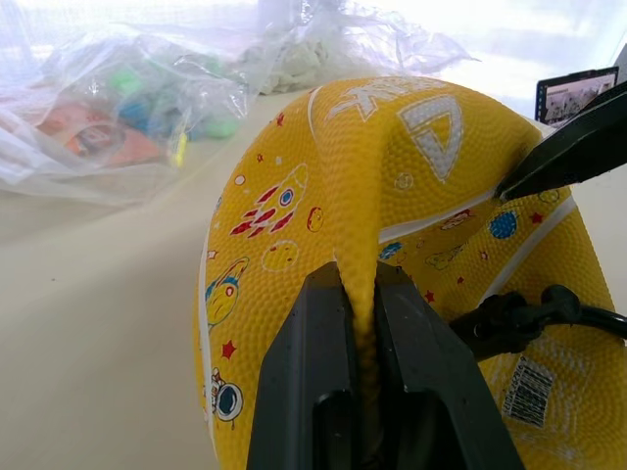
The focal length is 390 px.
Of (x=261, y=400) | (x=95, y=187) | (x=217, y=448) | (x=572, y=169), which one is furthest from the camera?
(x=95, y=187)

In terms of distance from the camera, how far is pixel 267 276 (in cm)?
11.7

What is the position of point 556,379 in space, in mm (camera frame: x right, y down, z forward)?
(91, 55, 144)

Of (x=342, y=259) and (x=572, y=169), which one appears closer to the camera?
(x=342, y=259)

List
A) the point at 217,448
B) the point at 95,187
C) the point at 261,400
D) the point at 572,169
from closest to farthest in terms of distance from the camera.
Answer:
the point at 261,400, the point at 217,448, the point at 572,169, the point at 95,187

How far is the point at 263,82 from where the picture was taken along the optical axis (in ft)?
1.59

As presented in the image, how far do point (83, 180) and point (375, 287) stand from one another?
0.891ft

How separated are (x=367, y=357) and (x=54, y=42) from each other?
57.3 centimetres

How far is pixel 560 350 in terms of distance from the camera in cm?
14.8

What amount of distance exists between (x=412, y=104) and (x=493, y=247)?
8.8cm

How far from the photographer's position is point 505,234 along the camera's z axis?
16.0cm

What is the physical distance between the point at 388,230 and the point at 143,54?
15.59 inches

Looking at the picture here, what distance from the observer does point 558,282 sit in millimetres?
153

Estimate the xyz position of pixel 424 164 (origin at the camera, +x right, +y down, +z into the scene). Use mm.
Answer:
(28, -17, 97)

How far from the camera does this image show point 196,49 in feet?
1.32

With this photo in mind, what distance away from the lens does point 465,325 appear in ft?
0.46

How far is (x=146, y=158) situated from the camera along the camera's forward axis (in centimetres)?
31.7

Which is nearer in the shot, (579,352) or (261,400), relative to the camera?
(261,400)

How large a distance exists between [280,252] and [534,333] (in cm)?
9.0

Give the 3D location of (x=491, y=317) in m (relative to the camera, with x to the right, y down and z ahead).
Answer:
(0.061, 0.029, 0.134)

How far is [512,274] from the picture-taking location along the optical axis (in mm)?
157

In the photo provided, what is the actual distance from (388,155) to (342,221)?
23mm

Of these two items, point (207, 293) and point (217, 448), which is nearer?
point (217, 448)
